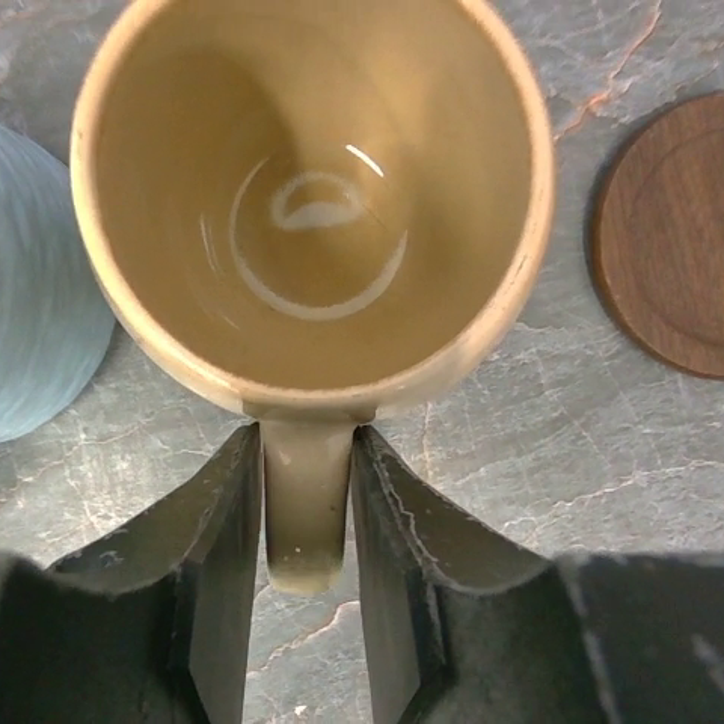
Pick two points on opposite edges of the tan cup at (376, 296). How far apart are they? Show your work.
True span: about 7.3 cm
Endpoints: (109, 296), (527, 296)
Apparent span = 527 - 109 = 418 px
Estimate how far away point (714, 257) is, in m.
0.20
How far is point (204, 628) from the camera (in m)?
0.07
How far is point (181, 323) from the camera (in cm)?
12.5
